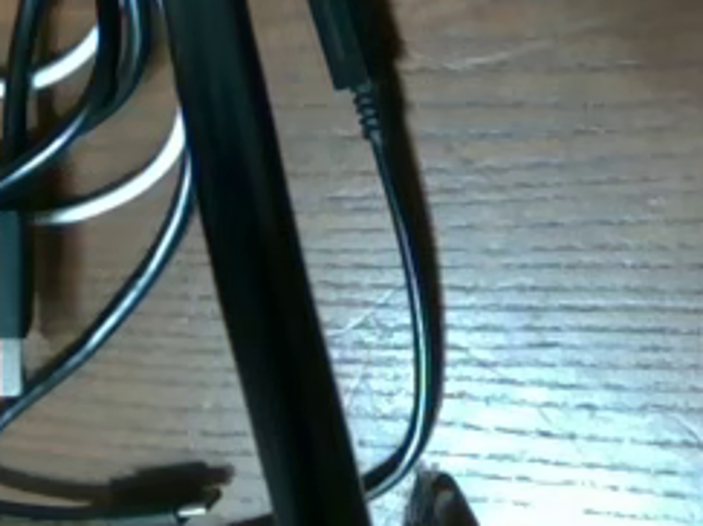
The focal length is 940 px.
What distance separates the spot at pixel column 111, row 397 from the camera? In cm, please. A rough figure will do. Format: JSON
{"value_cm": 21}
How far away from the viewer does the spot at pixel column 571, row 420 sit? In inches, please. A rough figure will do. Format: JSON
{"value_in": 7}
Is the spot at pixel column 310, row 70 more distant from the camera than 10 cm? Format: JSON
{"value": true}
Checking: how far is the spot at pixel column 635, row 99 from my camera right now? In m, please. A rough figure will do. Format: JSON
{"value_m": 0.16}
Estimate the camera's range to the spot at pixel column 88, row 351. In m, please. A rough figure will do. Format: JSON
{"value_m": 0.20}
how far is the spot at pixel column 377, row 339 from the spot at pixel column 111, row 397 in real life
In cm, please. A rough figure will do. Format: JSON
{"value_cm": 6}
